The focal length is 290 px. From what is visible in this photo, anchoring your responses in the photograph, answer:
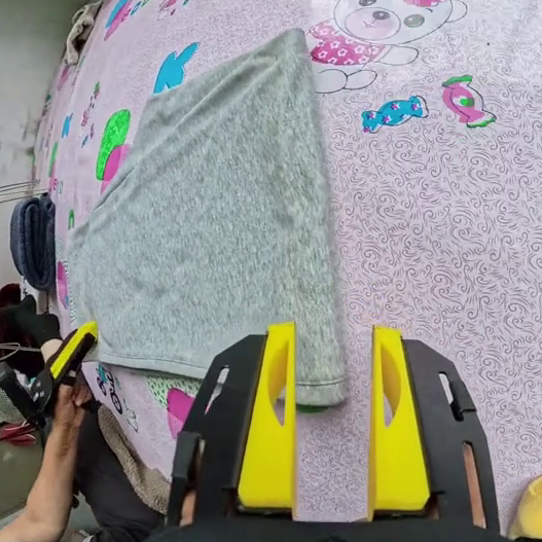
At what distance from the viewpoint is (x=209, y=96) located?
36.5cm

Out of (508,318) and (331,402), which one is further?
(331,402)

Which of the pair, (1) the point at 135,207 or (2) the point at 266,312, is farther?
(1) the point at 135,207

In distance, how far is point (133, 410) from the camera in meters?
0.694

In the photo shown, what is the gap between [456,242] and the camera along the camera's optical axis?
215 millimetres

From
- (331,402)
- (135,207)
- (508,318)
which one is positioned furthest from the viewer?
(135,207)

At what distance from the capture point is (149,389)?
59.0 centimetres

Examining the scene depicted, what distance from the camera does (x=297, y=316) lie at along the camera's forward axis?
28.7cm

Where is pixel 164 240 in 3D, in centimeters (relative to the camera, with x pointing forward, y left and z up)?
(45.2, 16.9, 5.2)

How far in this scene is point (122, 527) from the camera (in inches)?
20.65

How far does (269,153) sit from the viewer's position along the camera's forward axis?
30.4cm

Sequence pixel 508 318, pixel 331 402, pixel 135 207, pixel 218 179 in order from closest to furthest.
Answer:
1. pixel 508 318
2. pixel 331 402
3. pixel 218 179
4. pixel 135 207

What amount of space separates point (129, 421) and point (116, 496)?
0.222 m

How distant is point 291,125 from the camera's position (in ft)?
0.932

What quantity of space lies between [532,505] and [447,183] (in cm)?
32.3

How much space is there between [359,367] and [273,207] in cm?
19.4

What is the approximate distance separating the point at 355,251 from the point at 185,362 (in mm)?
289

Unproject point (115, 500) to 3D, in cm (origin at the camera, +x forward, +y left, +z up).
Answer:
(58.4, 47.2, -58.7)

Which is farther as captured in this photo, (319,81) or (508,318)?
(319,81)

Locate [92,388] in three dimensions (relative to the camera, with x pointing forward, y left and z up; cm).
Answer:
(92.9, 68.8, -39.2)

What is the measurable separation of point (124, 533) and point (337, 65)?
1015 millimetres

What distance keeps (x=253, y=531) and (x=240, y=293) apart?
1.023 ft

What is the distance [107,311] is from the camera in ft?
1.959
